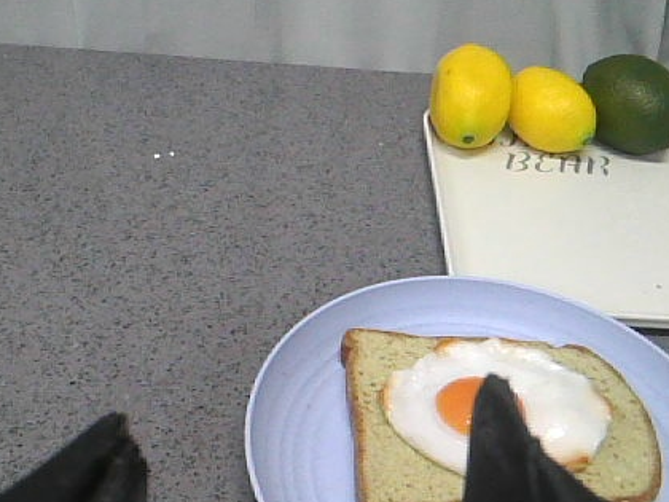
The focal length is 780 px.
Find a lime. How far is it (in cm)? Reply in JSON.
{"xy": [636, 94], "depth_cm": 58.2}
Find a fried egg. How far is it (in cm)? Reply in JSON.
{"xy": [427, 399], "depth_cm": 36.5}
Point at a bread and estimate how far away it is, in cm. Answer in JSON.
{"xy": [406, 494], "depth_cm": 33.4}
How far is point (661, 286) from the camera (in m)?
0.49
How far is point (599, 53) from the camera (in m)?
0.71
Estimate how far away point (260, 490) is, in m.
0.33
